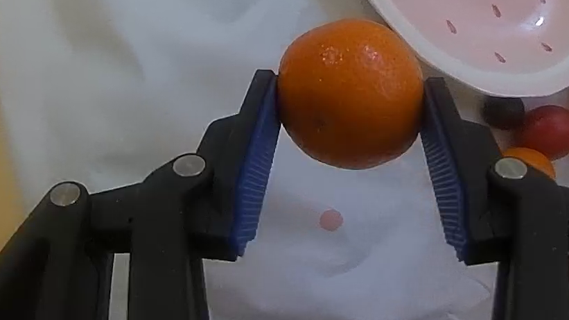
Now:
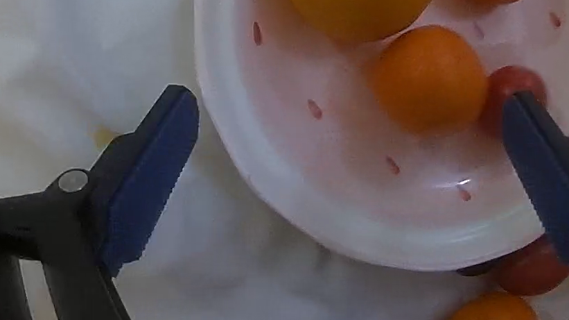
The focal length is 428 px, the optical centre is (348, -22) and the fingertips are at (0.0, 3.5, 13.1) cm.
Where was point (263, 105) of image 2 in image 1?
out of view
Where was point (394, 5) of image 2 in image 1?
out of view
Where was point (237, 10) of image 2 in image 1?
out of view
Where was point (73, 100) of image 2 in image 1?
out of view
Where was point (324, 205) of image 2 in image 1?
[413, 30]
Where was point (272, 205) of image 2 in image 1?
[382, 15]
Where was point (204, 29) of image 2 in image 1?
out of view
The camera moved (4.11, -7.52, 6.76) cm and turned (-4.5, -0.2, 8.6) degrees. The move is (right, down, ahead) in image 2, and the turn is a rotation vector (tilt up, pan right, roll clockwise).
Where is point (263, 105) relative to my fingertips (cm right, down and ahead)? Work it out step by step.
Match in image 1: out of view, so can't triangulate
Estimated depth ≈ 14.9 cm
Right of the camera ≈ -3.1 cm
Down from the camera ≈ 4.6 cm
Offset = (right, down, depth) - fingertips = (-3.1, 4.6, 14.9) - (0.0, 3.5, 13.1) = (-3.1, 1.1, 1.8) cm
Between the fingers? no
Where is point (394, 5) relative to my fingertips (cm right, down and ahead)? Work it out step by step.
Match in image 1: out of view, so can't triangulate
Estimated depth ≈ 14.6 cm
Right of the camera = (x - centre x) × depth / focal length = (394 - 348) × 14.6 / 428 = 1.6 cm
Down from the camera = (y - centre y) × depth / focal length = (5 - (-22)) × 14.6 / 428 = 0.9 cm
Offset = (right, down, depth) - fingertips = (1.6, 0.9, 14.6) - (0.0, 3.5, 13.1) = (1.6, -2.6, 1.5) cm
Between the fingers? no
